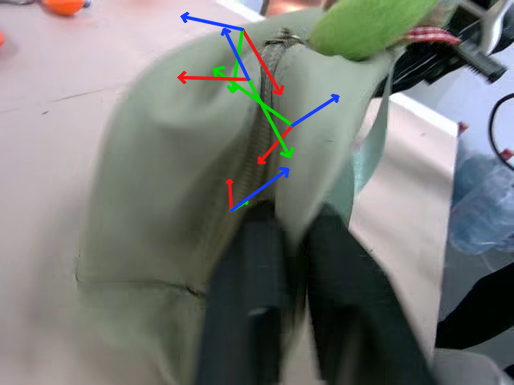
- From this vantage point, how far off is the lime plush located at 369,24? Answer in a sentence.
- The lime plush located at 369,24 lies at roughly 3.5 in from the camera.
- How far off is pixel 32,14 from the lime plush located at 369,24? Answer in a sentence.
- The straight-line distance between the lime plush located at 369,24 and pixel 32,14 is 18.3 in.
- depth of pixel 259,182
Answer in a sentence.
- The distance between the lens and pixel 259,182 is 3.7 in.
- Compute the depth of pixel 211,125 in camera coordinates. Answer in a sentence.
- Along the camera's viewing axis, pixel 211,125 is 3.4 in out.
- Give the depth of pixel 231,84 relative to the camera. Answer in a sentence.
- The range from the camera to pixel 231,84 is 3.5 in.
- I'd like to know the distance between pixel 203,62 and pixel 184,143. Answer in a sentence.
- A straight line from pixel 203,62 to pixel 184,143 would be 1.0 in long.
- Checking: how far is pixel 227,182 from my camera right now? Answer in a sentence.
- From the lens, pixel 227,182 is about 3.9 in away.
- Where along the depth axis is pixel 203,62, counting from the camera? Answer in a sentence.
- Pixel 203,62 sits 3.7 in from the camera.
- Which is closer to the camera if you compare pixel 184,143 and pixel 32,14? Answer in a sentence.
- Out of pixel 184,143 and pixel 32,14, closest to the camera is pixel 184,143.
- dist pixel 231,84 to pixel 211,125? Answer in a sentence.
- As the crow flies, pixel 231,84 to pixel 211,125 is 0.5 in.
